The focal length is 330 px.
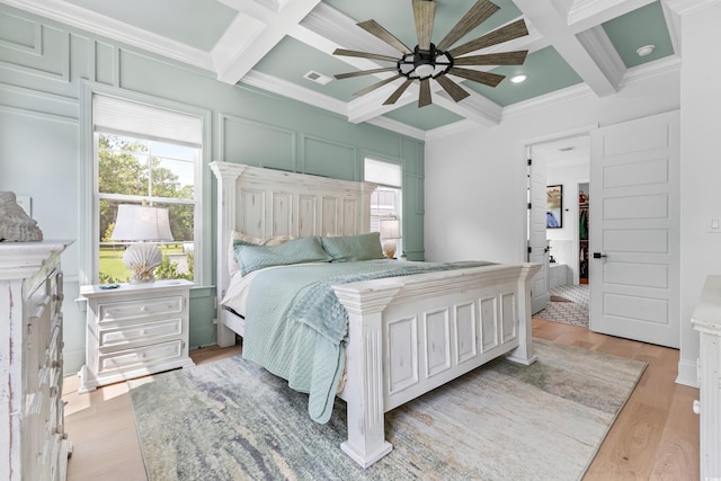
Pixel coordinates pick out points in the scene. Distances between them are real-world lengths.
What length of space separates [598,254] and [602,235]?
20 cm

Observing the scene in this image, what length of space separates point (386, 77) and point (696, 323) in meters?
3.34

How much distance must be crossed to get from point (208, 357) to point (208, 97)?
2.51m

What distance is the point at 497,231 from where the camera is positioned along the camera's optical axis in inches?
186

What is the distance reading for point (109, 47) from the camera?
2766 mm

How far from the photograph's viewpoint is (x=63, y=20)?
2557 millimetres

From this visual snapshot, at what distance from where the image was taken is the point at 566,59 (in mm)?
3012

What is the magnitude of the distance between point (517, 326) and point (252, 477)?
2.23 meters

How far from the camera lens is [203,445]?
1715 millimetres

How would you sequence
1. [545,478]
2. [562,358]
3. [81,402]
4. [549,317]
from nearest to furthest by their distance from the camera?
[545,478], [81,402], [562,358], [549,317]

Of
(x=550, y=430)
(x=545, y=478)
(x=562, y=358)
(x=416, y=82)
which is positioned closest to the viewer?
(x=545, y=478)

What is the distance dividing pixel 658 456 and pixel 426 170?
181 inches

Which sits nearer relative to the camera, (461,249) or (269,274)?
(269,274)

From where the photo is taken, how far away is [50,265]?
1.10 metres

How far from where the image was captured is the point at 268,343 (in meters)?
2.12

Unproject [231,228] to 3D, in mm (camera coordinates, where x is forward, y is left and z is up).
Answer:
(3334, 1297, 125)

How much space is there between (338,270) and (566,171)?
7.00m

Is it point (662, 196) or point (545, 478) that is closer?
point (545, 478)

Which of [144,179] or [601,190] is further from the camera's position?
[601,190]

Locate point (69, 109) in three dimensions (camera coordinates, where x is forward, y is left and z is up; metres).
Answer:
(2.60, 2.28, 1.02)

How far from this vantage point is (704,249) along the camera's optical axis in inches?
92.2

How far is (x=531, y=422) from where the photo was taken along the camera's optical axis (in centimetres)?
192

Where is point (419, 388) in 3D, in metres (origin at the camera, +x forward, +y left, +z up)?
(1.90, -0.34, -0.85)
